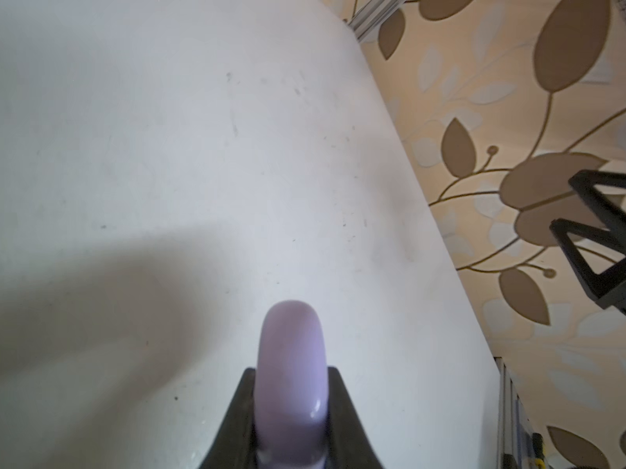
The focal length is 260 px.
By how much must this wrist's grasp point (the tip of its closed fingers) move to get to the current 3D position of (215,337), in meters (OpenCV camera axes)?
(-0.042, -0.001, 0.039)

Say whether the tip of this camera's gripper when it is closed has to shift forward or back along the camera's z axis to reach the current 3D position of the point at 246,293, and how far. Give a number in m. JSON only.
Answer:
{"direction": "forward", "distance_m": 0.061}

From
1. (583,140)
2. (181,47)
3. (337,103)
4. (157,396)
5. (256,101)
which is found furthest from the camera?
(583,140)

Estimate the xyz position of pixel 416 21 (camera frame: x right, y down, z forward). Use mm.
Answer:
(210, -412, 559)

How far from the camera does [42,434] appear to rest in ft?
0.257

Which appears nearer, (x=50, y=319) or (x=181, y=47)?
(x=50, y=319)

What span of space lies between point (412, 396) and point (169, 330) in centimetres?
23.7

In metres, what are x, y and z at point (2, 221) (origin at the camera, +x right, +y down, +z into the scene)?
(-0.113, -0.004, 0.086)

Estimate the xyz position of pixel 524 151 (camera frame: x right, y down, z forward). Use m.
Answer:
(0.376, -0.138, 0.501)

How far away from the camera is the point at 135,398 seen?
0.100 metres

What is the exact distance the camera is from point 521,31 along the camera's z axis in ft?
1.570

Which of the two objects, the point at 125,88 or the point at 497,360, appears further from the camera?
the point at 497,360

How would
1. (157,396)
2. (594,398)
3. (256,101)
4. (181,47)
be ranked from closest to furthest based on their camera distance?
(157,396), (181,47), (256,101), (594,398)

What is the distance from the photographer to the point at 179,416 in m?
0.109

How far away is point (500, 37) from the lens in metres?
0.494

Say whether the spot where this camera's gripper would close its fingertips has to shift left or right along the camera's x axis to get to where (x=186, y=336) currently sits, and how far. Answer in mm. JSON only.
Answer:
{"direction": "left", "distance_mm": 53}

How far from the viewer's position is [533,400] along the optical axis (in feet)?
1.812

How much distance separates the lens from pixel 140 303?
111 mm

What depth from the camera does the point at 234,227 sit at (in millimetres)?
163

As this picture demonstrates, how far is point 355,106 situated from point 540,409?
2.112 feet

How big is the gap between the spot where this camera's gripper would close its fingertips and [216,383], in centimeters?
5.4

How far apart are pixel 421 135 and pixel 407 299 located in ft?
1.316

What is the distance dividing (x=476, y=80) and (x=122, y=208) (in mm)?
623

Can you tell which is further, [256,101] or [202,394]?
[256,101]

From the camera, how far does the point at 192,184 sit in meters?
0.150

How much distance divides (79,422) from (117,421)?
1.2 centimetres

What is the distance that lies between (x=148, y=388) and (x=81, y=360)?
28 mm
